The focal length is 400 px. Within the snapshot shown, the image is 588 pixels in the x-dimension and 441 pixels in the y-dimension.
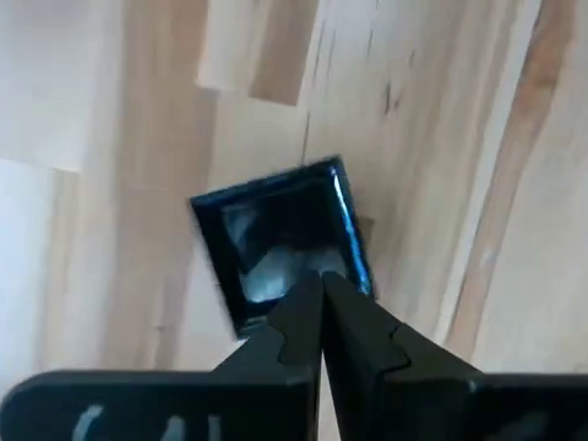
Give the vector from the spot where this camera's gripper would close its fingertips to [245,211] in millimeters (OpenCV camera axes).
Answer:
(-29, -24, 54)

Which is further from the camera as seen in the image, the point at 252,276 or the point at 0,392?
the point at 0,392

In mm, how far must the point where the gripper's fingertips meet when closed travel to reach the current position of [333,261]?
58

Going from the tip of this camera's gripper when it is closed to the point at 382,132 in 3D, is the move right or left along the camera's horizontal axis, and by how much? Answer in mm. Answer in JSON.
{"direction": "right", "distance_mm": 29}

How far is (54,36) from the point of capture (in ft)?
0.547

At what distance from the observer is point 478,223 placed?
17.3cm

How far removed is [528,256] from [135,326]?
0.180m

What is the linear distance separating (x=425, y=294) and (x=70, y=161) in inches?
6.62

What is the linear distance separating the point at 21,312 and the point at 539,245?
237 mm

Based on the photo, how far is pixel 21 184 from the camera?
17.5 centimetres

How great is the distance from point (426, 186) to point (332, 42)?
73mm

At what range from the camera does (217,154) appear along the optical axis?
17.2cm

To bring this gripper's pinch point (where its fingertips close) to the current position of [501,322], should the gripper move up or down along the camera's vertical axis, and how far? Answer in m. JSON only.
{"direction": "down", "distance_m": 0.026}

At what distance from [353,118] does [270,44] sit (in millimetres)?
46

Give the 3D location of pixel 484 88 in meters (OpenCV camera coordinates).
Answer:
(0.080, -0.055, 0.167)

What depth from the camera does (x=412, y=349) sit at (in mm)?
65

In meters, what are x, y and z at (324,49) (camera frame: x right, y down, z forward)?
(0.012, -0.071, 0.166)

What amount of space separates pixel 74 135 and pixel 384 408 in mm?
170

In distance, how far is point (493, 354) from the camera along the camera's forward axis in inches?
7.09

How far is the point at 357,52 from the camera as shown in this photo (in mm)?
166

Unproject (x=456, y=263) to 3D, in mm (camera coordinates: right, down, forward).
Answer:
(72, 19, 176)

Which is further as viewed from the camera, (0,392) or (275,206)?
(0,392)

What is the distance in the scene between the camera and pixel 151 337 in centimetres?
18.2

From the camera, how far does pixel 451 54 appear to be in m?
0.165
